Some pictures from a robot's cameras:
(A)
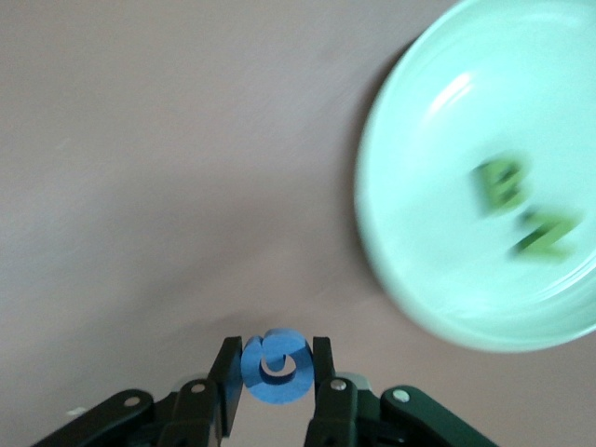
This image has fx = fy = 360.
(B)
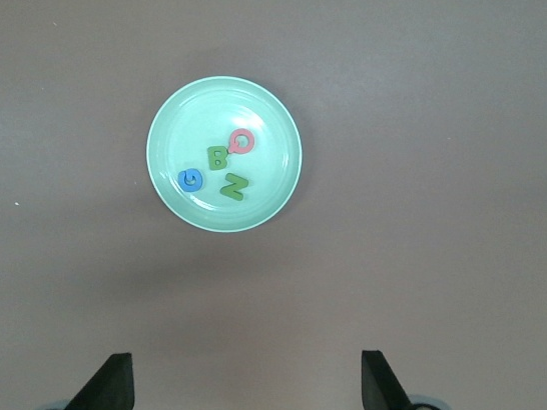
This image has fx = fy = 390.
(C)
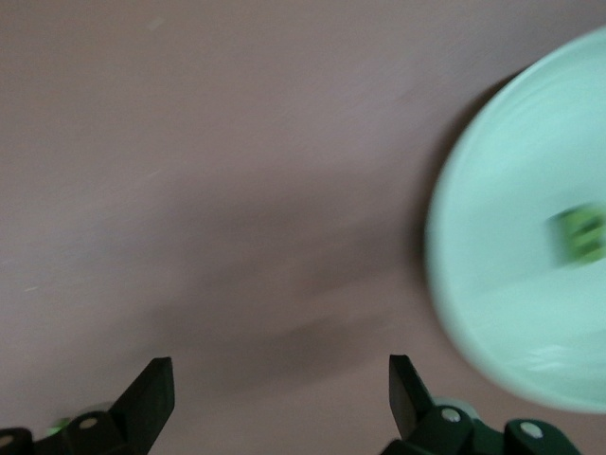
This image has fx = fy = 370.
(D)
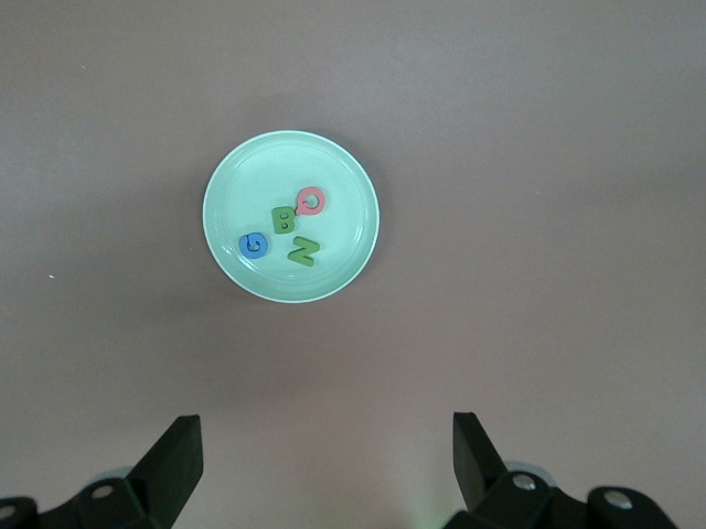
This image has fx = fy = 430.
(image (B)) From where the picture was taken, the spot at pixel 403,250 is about 54.4 centimeters away.
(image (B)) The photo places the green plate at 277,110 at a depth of 49.1 centimeters.
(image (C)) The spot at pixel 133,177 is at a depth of 21.3 centimeters.
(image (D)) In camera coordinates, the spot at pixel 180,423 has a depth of 13.9 centimeters.
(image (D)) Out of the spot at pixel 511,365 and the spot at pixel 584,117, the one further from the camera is the spot at pixel 511,365.
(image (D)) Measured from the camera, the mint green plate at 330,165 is 48.2 centimeters away.
